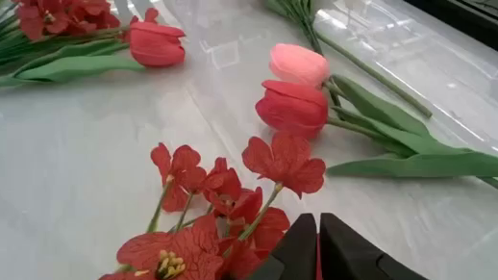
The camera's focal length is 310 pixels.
Estimate how much forward motion is left before the fingertips draw level with the leaf at pixel x=477, y=164.
Around 7.6 centimeters to go.
Estimate how much forward motion is left before the fingertips draw level with the thin green stem at pixel x=159, y=208.
Around 5.0 centimeters to go.
Estimate how much forward motion is left before the fingertips draw level with the pink tulip at pixel x=299, y=66.
Around 14.9 centimeters to go.
Which direction, left or right, aligns the end effector with the thin green stem at pixel x=159, y=208?
Confirmed: left.
Say the move that gets the fingers lined up with the pink tulip at pixel x=299, y=66.
Slide 0.2 centimeters to the left and 5.0 centimeters up.
Figure out whether the leaf at pixel x=477, y=164 lies left or right of the hand.
I'd say right.
